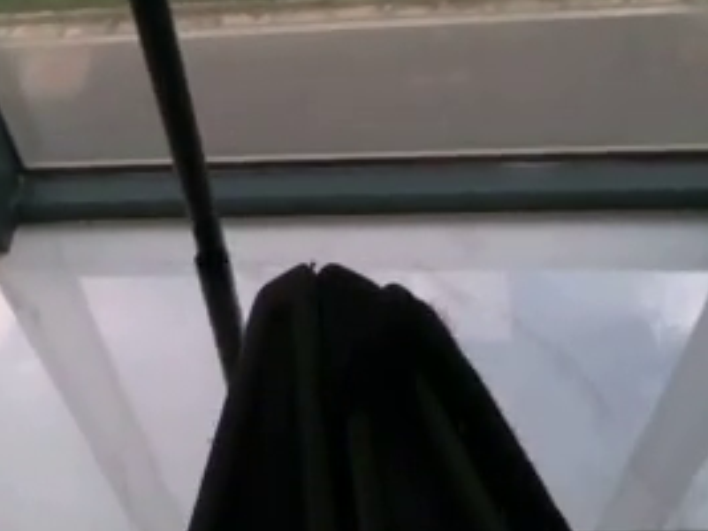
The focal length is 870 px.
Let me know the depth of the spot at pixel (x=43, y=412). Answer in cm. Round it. About 117 cm.
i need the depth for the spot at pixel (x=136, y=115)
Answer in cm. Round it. Looks like 130 cm.
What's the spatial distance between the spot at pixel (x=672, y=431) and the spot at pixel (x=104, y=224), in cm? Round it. Around 88 cm.
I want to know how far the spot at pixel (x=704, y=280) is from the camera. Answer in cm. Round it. Estimated at 134 cm.
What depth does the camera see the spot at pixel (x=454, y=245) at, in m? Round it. 1.37 m or so.
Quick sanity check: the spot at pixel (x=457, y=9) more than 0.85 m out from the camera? Yes.
